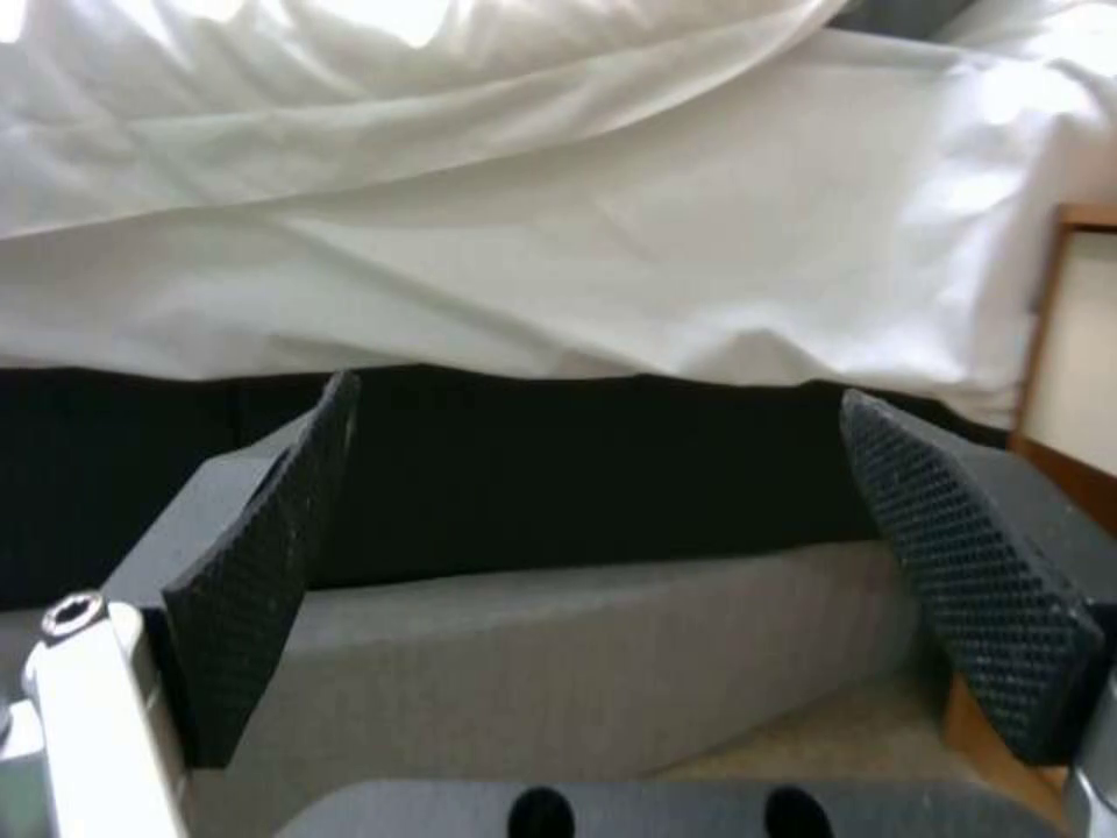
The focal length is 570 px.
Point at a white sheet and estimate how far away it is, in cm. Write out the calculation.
Pixel: (836, 217)
Endpoints: (50, 164), (1050, 222)
Span in the image = √((1050 - 50)² + (222 - 164)²) = 1002 px
Actual span ≈ 69.5 cm
Distance = focal length · actual span / span in the image = 570 · 69.5 / 1002 = 39.5 cm
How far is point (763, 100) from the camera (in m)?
0.396
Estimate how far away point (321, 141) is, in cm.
30.9
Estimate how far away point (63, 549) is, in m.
0.359
